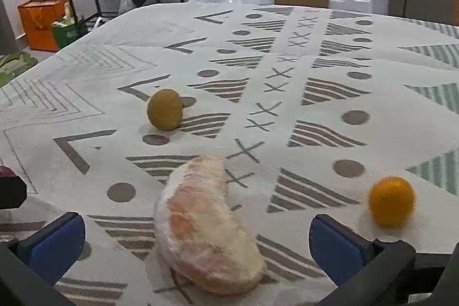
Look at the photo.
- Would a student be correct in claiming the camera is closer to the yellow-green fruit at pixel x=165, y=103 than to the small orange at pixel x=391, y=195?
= no
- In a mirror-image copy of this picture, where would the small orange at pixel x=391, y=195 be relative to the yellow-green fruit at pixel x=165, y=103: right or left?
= left
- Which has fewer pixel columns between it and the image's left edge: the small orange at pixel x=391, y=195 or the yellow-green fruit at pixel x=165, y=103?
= the yellow-green fruit
